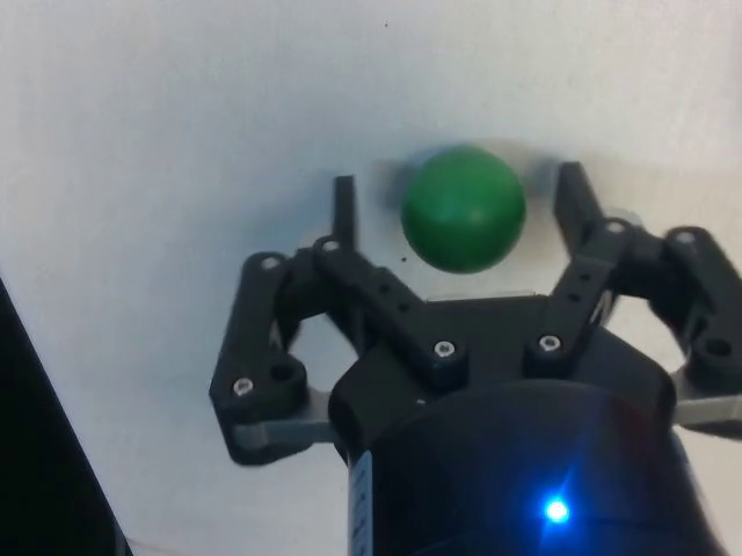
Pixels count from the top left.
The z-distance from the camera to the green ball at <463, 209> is 23.0 cm.
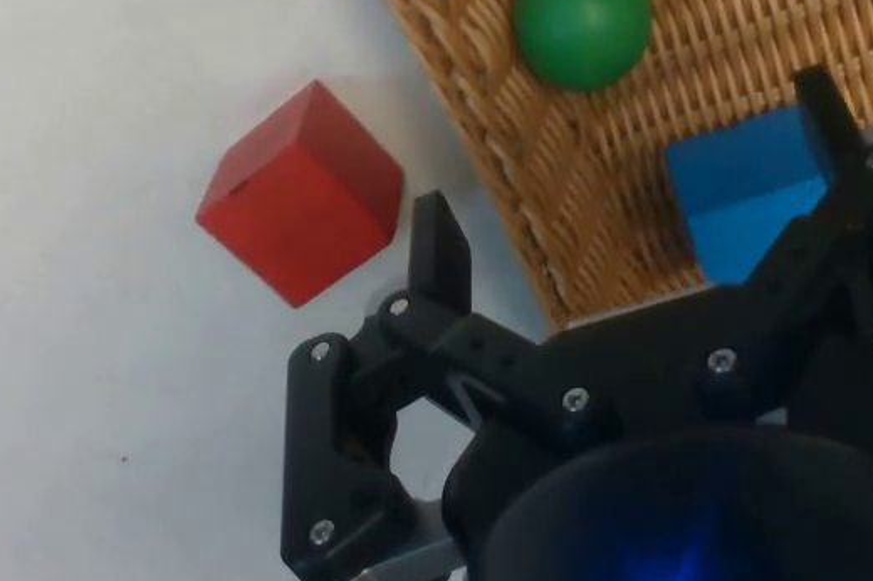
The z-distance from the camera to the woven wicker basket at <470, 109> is 31.4 cm.
